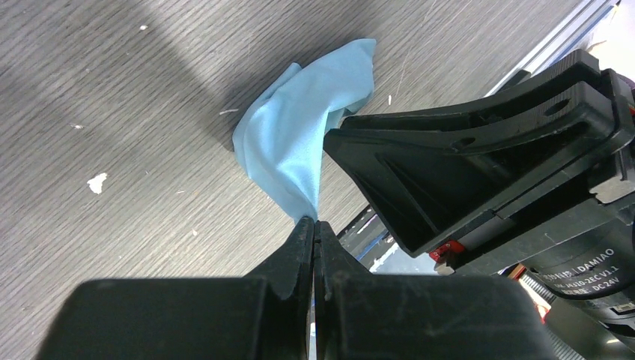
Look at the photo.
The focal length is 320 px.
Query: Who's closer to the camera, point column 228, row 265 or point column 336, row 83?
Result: Point column 336, row 83
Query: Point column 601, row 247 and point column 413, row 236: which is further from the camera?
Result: Point column 413, row 236
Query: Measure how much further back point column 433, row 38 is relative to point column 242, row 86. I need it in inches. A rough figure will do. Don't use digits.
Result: Three inches
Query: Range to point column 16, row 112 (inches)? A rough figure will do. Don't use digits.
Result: Four inches
